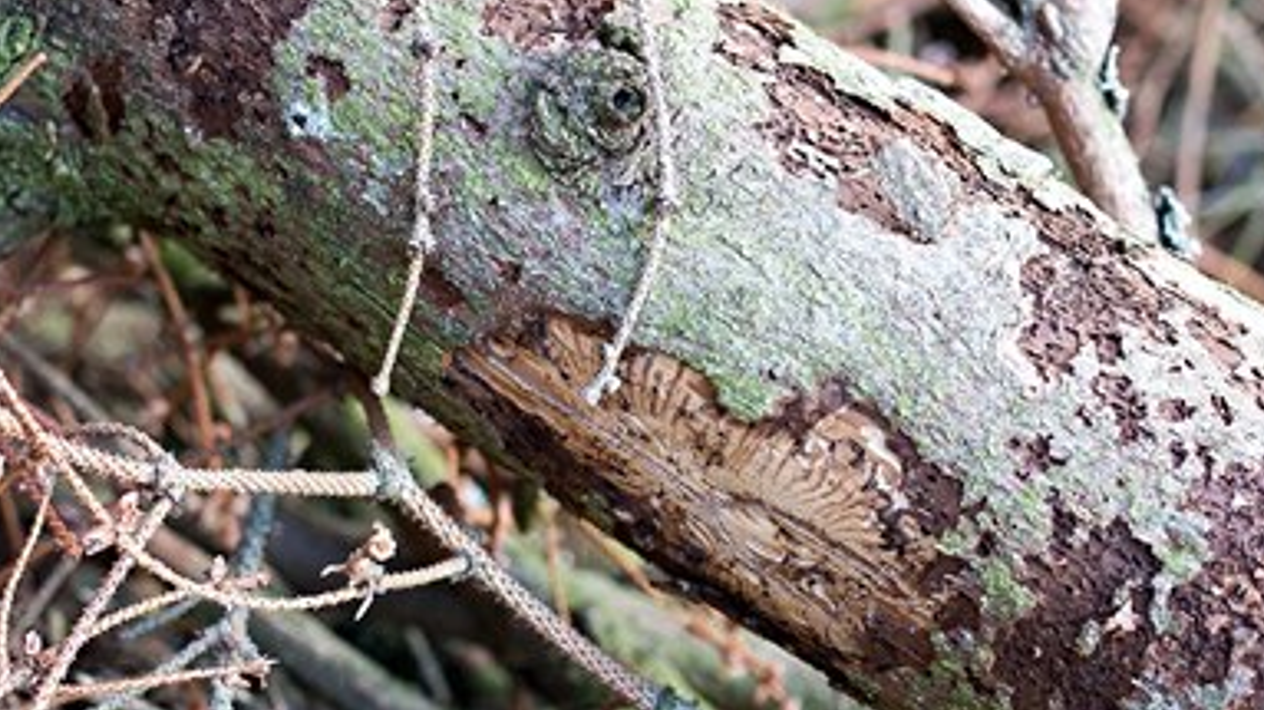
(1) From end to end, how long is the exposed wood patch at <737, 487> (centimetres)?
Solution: 10 centimetres.
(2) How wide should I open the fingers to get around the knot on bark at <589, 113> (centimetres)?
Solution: 2 centimetres.
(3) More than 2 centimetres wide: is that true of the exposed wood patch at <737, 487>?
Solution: Yes.
